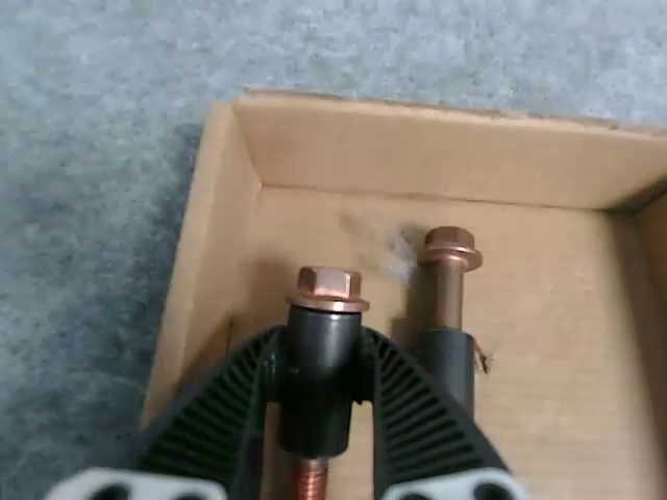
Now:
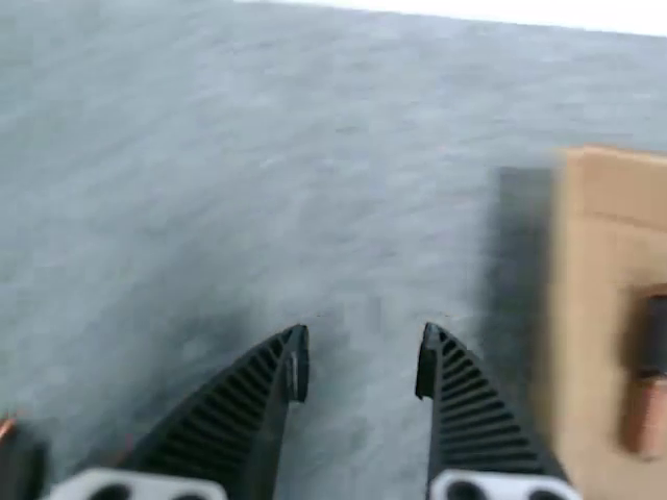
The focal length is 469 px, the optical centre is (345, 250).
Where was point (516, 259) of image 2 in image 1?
hidden
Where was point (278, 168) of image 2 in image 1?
out of view
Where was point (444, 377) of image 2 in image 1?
on the gripper
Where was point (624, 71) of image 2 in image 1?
out of view
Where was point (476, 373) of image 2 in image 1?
on the gripper
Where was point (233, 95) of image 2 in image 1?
out of view
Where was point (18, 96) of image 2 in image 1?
out of view
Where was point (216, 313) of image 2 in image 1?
out of view
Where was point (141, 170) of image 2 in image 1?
out of view
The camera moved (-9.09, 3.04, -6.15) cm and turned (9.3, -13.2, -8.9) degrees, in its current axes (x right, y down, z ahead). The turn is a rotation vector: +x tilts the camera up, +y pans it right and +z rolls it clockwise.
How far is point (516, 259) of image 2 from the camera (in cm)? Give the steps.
In image 1: hidden, so can't triangulate
Estimated depth: about 21.9 cm
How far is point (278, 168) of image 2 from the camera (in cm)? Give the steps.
In image 1: out of view, so can't triangulate
Estimated depth: about 25.9 cm
